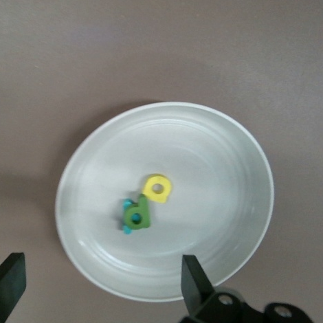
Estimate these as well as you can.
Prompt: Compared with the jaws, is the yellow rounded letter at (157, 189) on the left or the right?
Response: Going by the photo, right.

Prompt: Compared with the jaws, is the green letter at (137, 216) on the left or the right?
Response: Going by the photo, right.

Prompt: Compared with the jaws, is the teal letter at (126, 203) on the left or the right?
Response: Going by the photo, right.

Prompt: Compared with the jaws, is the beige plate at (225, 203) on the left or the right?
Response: Going by the photo, right.

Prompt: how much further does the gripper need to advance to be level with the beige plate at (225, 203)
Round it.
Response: 10 centimeters along the approach axis.

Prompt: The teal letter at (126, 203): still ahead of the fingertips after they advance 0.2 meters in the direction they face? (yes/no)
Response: No.

